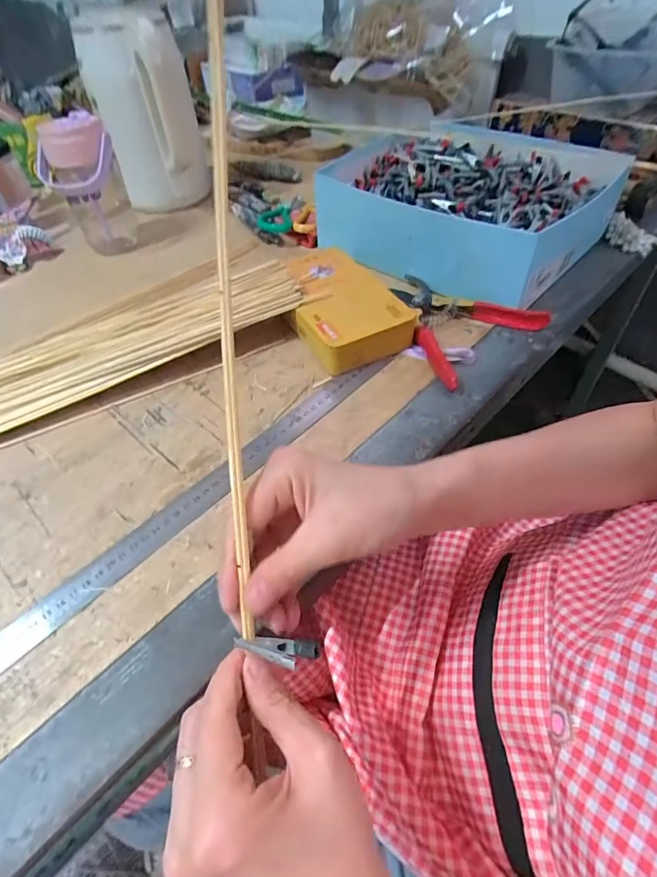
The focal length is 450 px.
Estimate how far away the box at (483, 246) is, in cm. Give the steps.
Edge pixels: (313, 182), (603, 235)
Real size across the line of sight ≈ 39.4 cm
Apparent size = √((603 - 313)² + (235 - 182)²) = 295 px
Depth = focal length · real size / apparent size = 450 · 39.4 / 295 = 60.1 cm
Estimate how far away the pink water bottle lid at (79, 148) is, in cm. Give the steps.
Edge pixels: (75, 110), (75, 197)
Real size across the line of sight ≈ 11.2 cm
Apparent size = 197 - 110 = 87 px
Depth = focal length · real size / apparent size = 450 · 11.2 / 87 = 57.9 cm
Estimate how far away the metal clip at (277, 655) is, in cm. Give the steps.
Edge pixels: (234, 645), (320, 653)
Real size across the line of sight ≈ 4.0 cm
Apparent size = √((320 - 234)² + (653 - 645)²) = 86 px
Depth = focal length · real size / apparent size = 450 · 4.0 / 86 = 20.9 cm
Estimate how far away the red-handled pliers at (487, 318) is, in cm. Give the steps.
Edge pixels: (444, 386), (548, 312)
Real size across the line of sight ≈ 14.3 cm
Apparent size = √((548 - 444)² + (386 - 312)²) = 128 px
Depth = focal length · real size / apparent size = 450 · 14.3 / 128 = 50.3 cm
